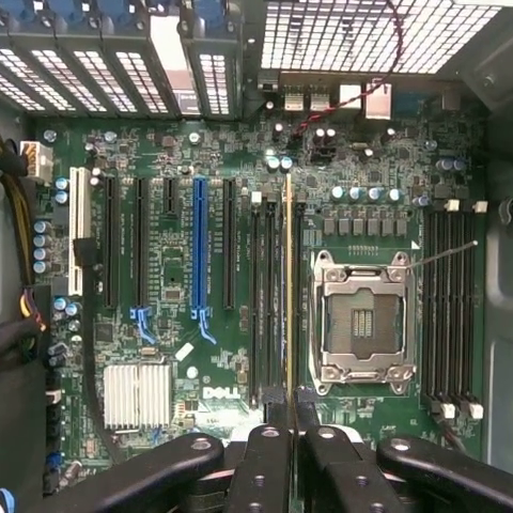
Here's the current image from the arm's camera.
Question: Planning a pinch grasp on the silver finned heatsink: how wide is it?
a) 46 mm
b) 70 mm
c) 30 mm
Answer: a)

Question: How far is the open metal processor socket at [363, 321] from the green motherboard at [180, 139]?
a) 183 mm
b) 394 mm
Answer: a)

